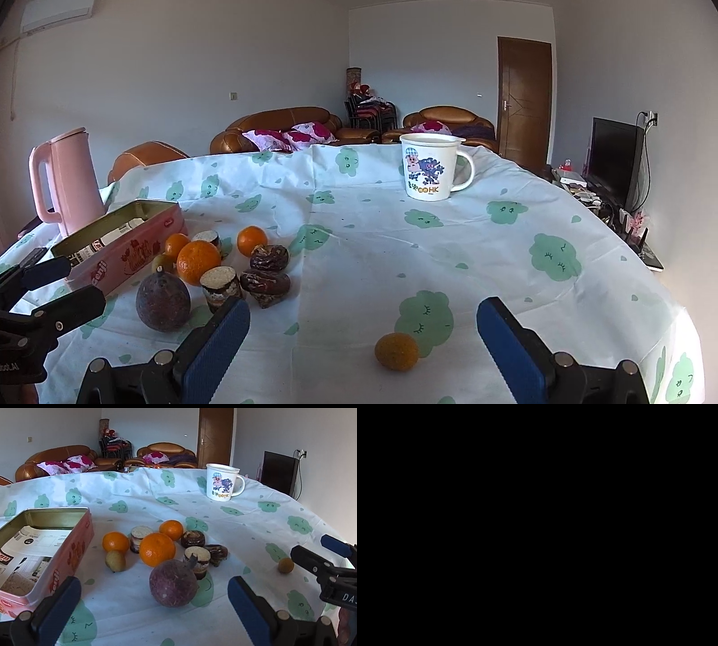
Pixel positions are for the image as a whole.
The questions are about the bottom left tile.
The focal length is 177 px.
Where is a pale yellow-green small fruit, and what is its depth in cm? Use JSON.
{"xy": [115, 561], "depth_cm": 20.9}
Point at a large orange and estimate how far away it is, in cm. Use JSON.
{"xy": [157, 549], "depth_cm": 21.5}
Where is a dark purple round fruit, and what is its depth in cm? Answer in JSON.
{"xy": [173, 584], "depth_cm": 15.3}
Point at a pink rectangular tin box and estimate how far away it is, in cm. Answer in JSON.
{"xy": [25, 558], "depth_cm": 22.0}
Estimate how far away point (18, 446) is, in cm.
191.6
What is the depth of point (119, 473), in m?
0.49
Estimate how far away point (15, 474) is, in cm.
198.3
